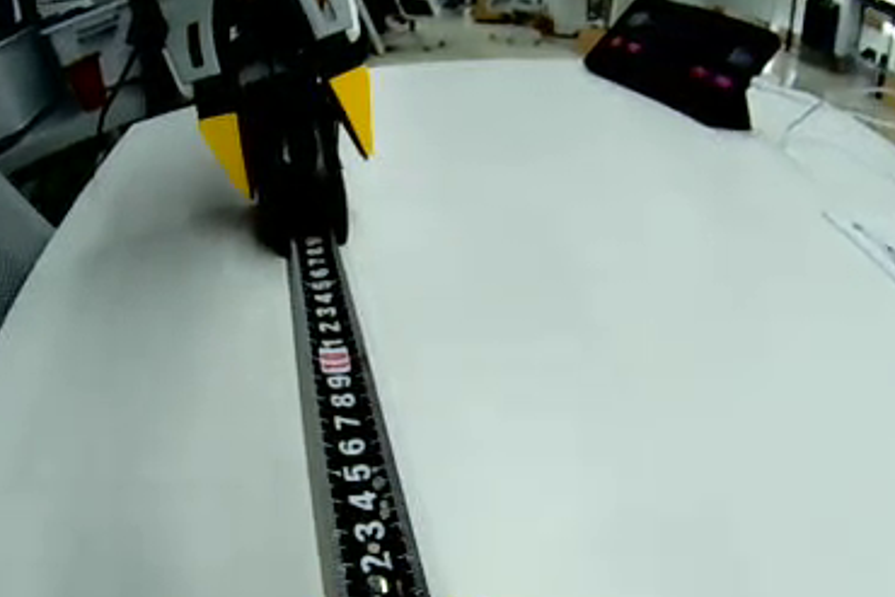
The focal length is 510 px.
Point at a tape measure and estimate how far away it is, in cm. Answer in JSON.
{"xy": [376, 578], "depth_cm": 12.4}
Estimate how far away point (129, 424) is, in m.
0.185
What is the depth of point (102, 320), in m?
0.236
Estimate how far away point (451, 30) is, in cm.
342.1
